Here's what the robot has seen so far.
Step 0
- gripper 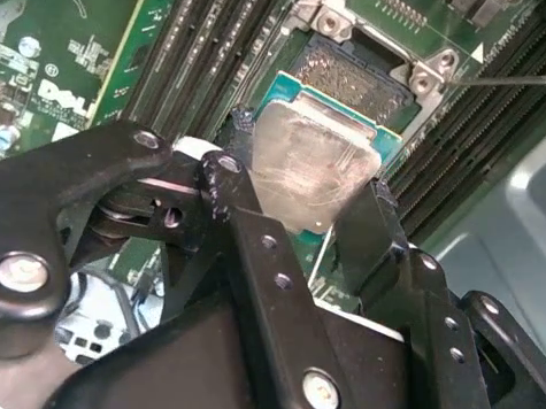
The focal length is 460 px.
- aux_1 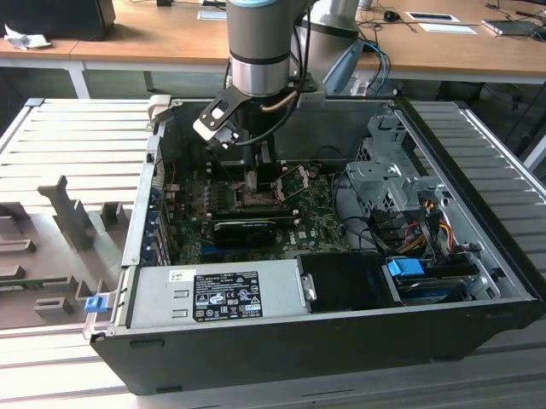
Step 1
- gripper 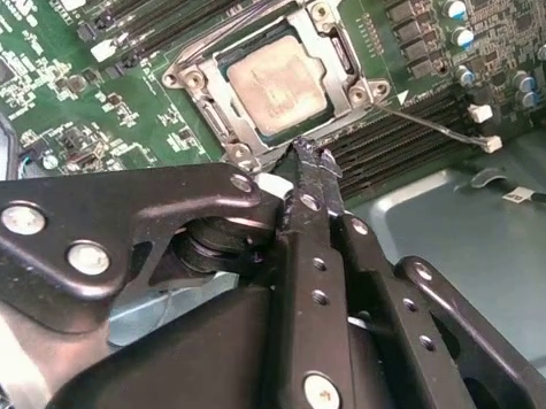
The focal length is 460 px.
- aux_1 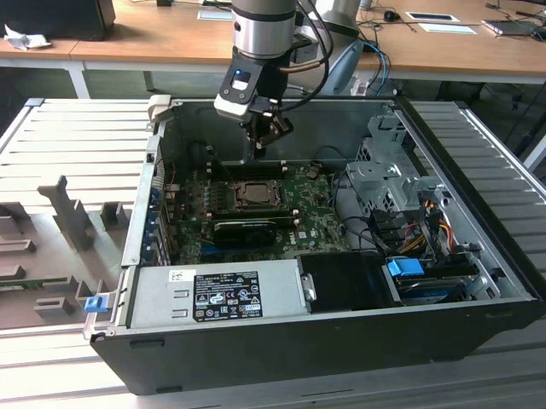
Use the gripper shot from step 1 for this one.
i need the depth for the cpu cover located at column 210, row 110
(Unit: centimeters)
23.6 centimetres
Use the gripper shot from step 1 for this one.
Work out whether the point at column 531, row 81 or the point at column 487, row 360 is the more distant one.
The point at column 531, row 81
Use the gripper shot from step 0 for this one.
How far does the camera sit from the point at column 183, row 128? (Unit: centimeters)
20.1 centimetres
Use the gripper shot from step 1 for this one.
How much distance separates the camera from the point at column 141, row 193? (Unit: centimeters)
9.0 centimetres
